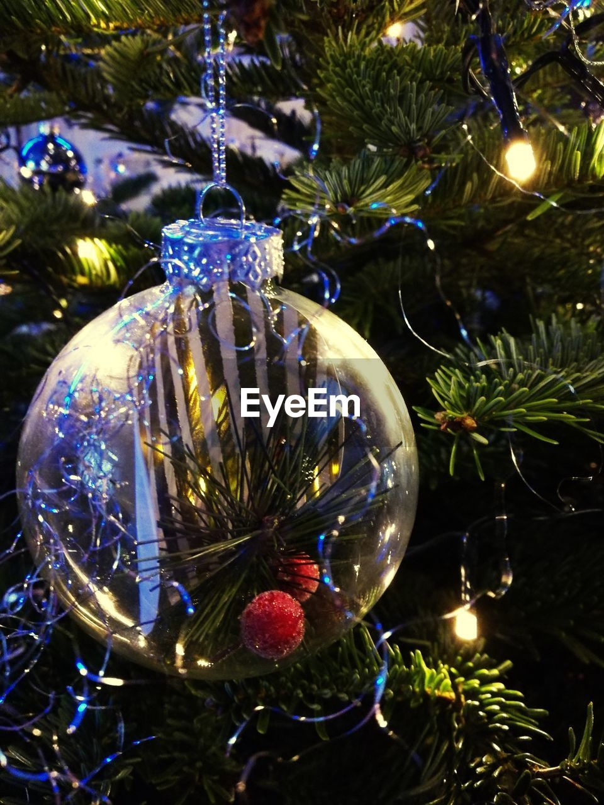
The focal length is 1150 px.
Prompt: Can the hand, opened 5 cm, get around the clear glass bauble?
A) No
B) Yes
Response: A) No

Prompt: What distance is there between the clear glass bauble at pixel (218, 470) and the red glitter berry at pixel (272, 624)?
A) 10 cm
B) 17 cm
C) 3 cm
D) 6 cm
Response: C) 3 cm

